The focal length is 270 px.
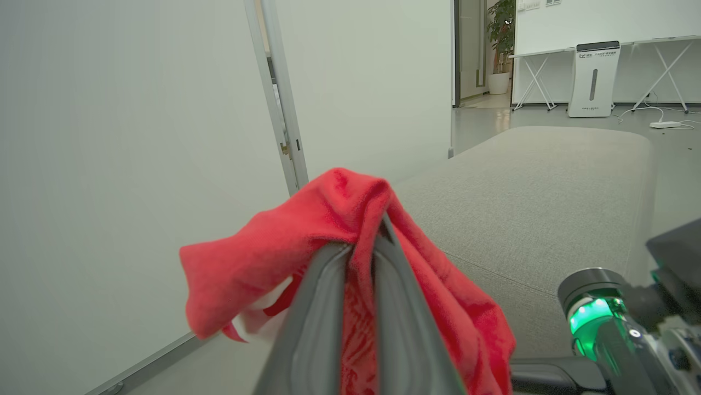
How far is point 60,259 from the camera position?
1.680ft

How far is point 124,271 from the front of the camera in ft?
1.943

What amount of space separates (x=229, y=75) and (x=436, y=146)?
40.37 inches

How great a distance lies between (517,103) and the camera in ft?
11.735

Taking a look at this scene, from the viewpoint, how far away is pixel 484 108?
3970 millimetres

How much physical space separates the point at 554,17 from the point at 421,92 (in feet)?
9.942

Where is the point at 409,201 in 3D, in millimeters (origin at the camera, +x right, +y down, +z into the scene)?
(143, 30, 649)

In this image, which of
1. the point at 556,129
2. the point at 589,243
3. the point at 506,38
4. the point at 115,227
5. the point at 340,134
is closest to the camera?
the point at 589,243

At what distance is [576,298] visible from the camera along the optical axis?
167 mm

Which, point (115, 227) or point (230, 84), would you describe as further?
point (230, 84)

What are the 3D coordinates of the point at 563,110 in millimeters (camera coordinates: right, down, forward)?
(2562, -948, 3158)

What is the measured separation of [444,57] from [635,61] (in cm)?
291.4

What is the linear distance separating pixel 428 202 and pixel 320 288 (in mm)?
585

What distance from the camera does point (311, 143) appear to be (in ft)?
2.864

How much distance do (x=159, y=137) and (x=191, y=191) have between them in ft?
0.474

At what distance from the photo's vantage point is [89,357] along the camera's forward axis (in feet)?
1.867

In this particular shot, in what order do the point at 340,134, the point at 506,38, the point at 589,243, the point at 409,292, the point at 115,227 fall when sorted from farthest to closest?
the point at 506,38, the point at 340,134, the point at 115,227, the point at 589,243, the point at 409,292

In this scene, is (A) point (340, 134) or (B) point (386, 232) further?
(A) point (340, 134)

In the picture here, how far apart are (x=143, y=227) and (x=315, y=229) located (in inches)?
27.52

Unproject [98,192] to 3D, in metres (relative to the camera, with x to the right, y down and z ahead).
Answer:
(-0.523, 0.006, 0.538)

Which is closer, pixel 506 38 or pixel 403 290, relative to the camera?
pixel 403 290

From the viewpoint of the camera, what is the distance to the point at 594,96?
2.581 metres

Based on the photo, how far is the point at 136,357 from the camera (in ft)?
2.087
